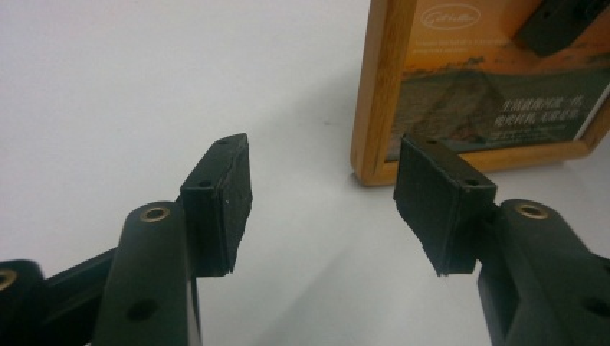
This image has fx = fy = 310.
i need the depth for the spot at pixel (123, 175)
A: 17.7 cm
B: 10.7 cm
A
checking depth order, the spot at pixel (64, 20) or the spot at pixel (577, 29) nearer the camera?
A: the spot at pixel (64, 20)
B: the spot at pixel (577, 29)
B
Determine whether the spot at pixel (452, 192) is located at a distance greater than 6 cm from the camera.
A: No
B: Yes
B
